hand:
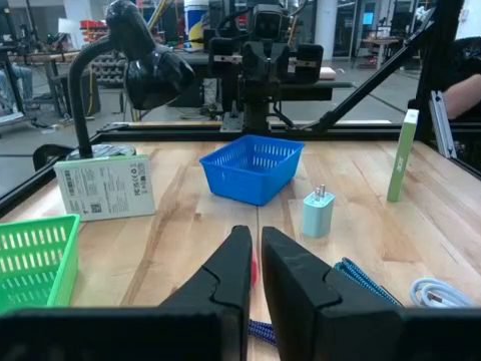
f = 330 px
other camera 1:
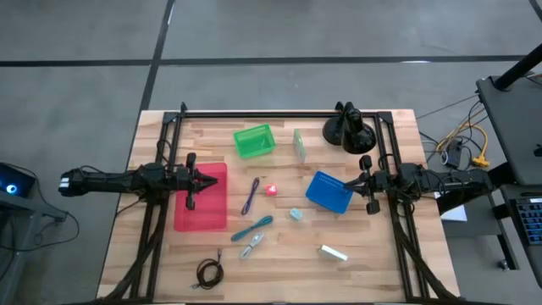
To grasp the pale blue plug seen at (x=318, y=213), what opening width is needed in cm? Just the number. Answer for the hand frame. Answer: 3.7
